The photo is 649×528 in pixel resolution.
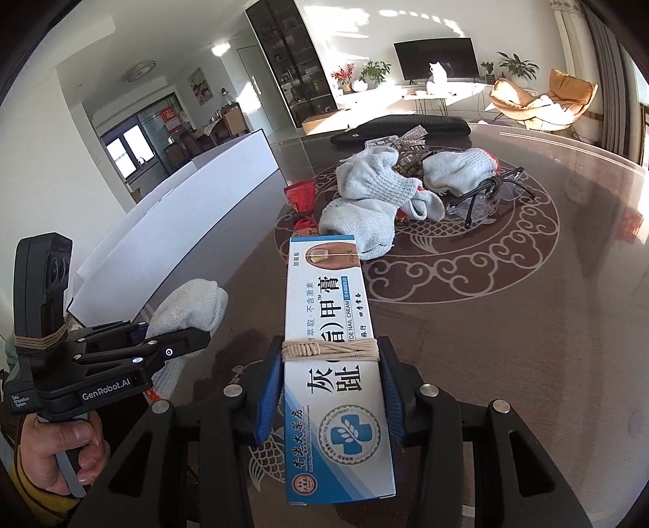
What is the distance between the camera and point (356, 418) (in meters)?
0.08

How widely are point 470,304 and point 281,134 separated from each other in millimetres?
4408

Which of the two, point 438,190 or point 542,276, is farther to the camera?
point 438,190

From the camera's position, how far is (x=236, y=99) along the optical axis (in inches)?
135.10

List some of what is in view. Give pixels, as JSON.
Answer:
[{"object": "black bag", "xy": [410, 123]}]

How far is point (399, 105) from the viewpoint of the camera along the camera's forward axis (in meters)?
2.15

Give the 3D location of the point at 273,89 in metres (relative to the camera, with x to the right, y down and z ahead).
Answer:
(-1.039, -3.607, 3.678)

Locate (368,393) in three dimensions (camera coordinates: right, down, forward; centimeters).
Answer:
(1.6, 4.5, 9.0)

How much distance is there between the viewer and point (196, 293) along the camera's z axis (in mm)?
164

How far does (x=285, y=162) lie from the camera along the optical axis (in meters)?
0.52

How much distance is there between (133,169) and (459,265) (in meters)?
5.80

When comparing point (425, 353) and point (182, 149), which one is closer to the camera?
point (425, 353)

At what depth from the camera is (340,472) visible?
6.9 cm

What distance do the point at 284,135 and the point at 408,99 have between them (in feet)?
7.17

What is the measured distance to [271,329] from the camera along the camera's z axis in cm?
19.6

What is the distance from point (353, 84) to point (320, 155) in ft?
9.44

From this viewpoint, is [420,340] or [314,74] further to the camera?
[314,74]

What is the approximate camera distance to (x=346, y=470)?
0.228 ft
